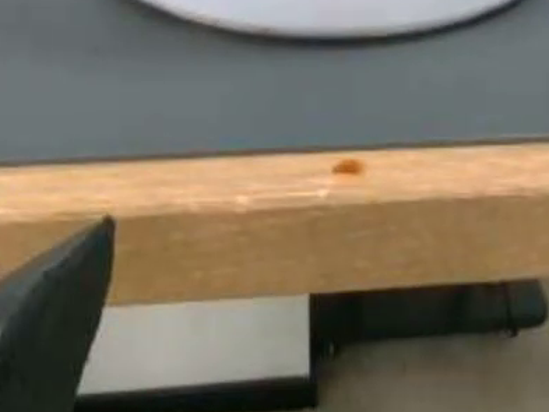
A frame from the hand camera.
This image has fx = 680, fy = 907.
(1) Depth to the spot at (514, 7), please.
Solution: The spot at (514, 7) sits 227 millimeters from the camera.
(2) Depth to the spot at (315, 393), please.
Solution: The spot at (315, 393) sits 1119 millimeters from the camera.
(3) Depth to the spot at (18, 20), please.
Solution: The spot at (18, 20) sits 227 millimeters from the camera.
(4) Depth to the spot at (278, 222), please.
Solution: The spot at (278, 222) sits 163 millimeters from the camera.
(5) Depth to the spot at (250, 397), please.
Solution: The spot at (250, 397) sits 1113 millimeters from the camera.
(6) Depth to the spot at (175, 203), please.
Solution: The spot at (175, 203) sits 161 millimeters from the camera.
